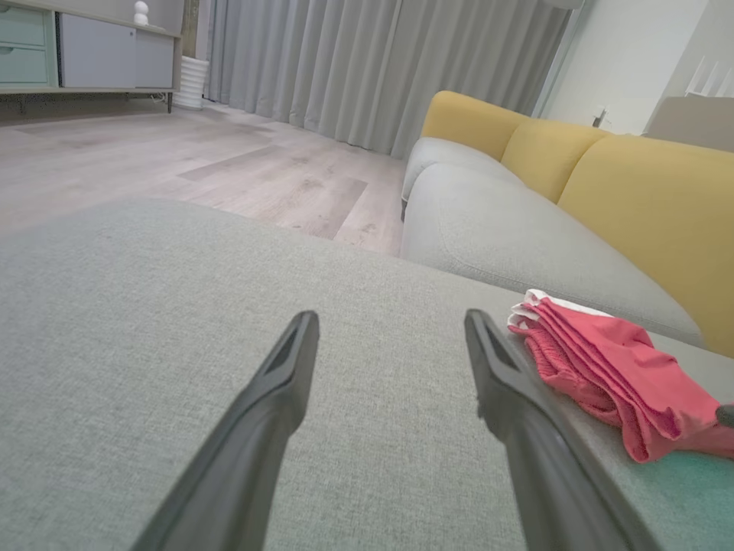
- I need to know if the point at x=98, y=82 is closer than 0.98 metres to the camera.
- No
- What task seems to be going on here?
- Handling or folding laundry
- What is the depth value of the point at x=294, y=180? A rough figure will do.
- 2.1 metres
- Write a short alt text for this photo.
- A gripper reaches over a grey upholstered surface in a living room, with folded fabric to the right.
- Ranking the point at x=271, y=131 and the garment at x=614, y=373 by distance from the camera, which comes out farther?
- The point at x=271, y=131
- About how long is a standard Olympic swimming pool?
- An Olympic swimming pool is 50 metres long.
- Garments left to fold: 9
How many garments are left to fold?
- There are 9 garments left to fold.
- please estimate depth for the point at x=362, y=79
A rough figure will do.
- 3.5 metres
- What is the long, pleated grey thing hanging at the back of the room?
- It is a curtain.
